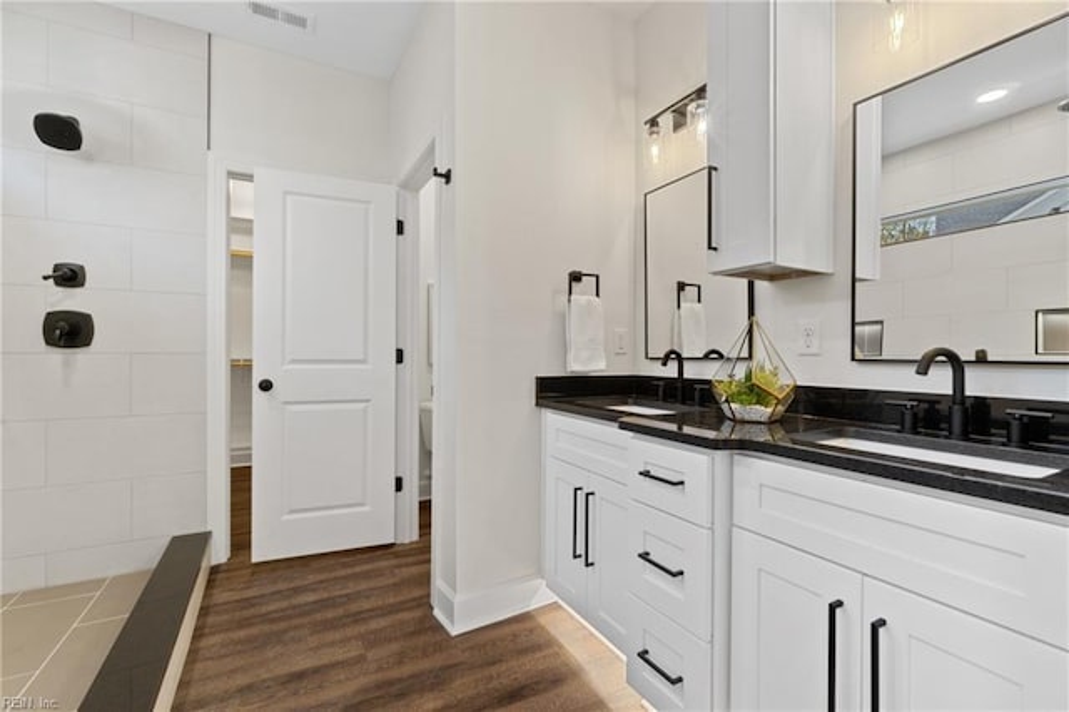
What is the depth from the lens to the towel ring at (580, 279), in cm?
226.2
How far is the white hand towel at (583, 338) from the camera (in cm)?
220.5
